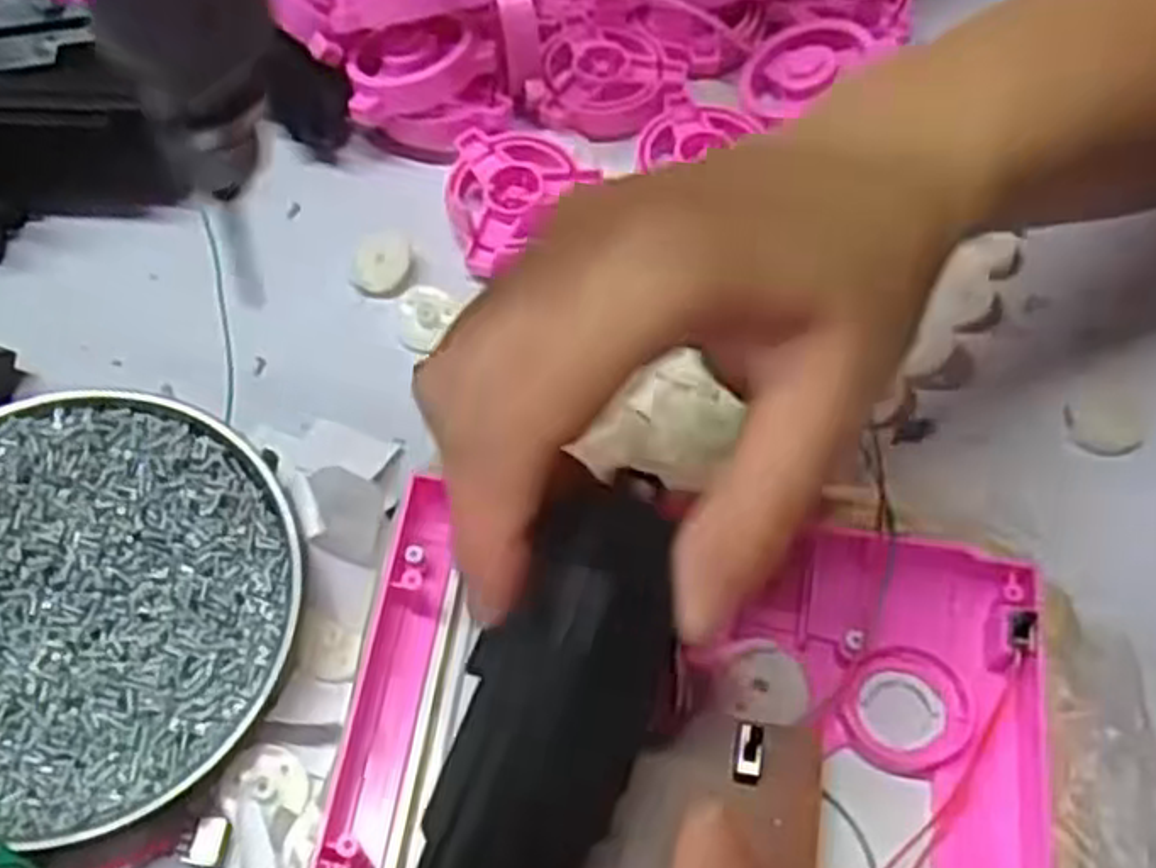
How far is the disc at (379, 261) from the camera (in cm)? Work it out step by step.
Edges: (382, 233), (382, 298)
Real size ≈ 2.3 cm
Size in pixels = 298 - 233 = 65 px
Focal length ≈ 1130 px
Depth = focal length * real size / size in pixels = 1130 * 2.3 / 65 = 40.0 cm
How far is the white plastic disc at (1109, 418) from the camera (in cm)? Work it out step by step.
Edges: (1064, 422), (1144, 422)
Real size ≈ 2.5 cm
Size in pixels = 1144 - 1064 = 80 px
Depth = focal length * real size / size in pixels = 1130 * 2.5 / 80 = 35.3 cm
